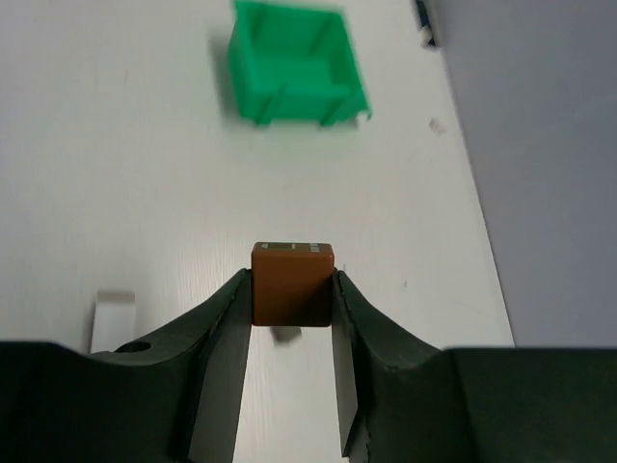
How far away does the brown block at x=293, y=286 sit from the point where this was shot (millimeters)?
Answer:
137 millimeters.
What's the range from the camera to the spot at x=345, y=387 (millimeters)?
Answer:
91 millimeters.
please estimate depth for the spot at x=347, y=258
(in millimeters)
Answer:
461 millimeters.
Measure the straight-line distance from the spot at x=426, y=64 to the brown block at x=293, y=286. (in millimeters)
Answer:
605 millimeters.
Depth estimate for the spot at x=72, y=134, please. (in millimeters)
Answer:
374 millimeters.
